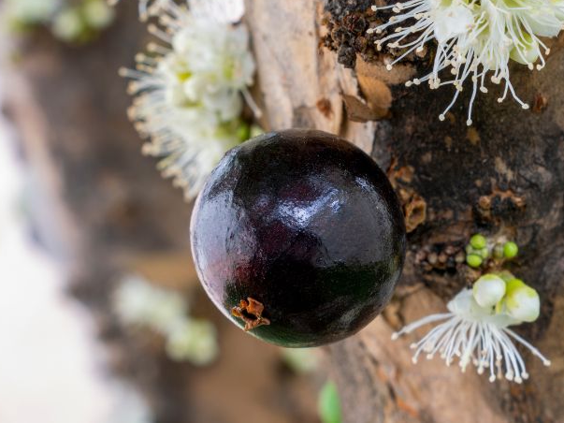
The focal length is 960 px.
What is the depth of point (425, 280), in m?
0.117
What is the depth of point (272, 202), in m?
0.097
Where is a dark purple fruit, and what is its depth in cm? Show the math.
Position in the image: (297, 239)
Endpoints: (239, 147), (357, 328)
Apparent span = √((357 - 239)² + (328 - 147)²) = 216 px
Real span ≈ 2.2 cm
Distance = focal length × real span / apparent span = 960 × 2.2 / 216 = 9.8 cm
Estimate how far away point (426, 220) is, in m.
0.114
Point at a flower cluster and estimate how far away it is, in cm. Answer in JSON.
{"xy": [195, 86], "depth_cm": 12.6}
